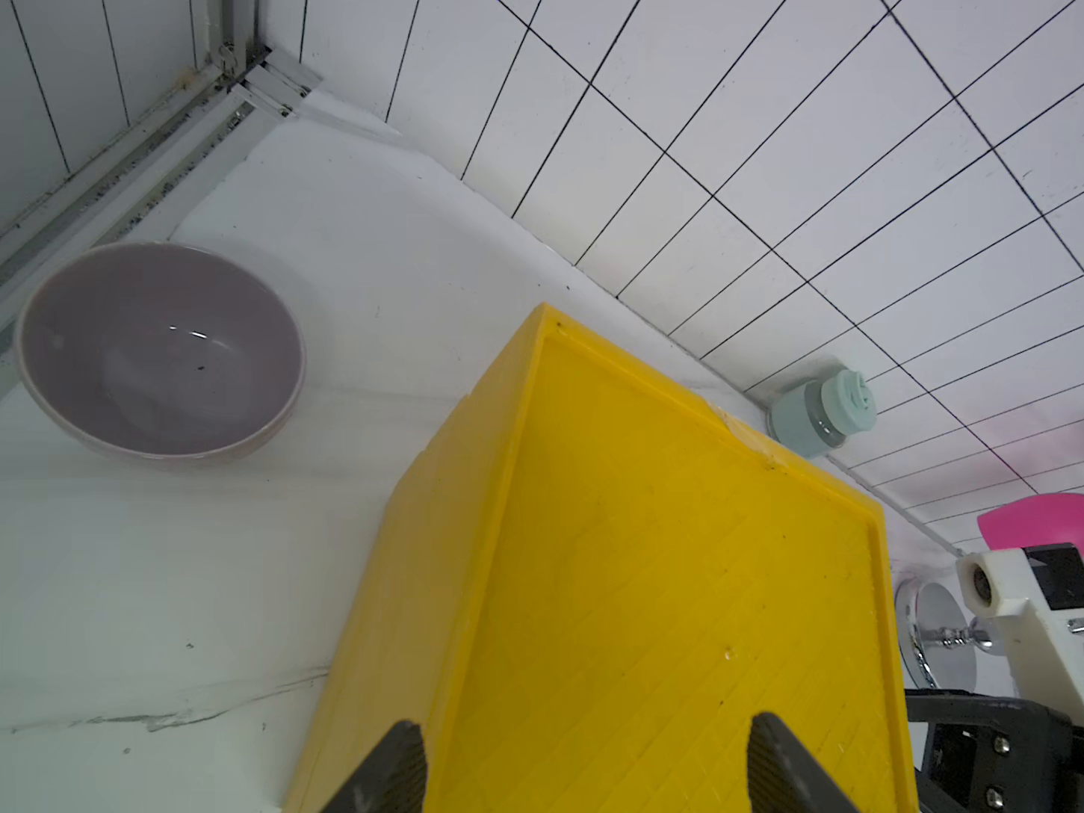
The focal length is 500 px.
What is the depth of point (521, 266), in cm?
47.3
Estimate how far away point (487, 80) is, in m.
0.414
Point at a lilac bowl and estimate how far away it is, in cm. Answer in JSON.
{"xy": [158, 350], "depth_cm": 28.9}
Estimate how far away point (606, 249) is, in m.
0.514
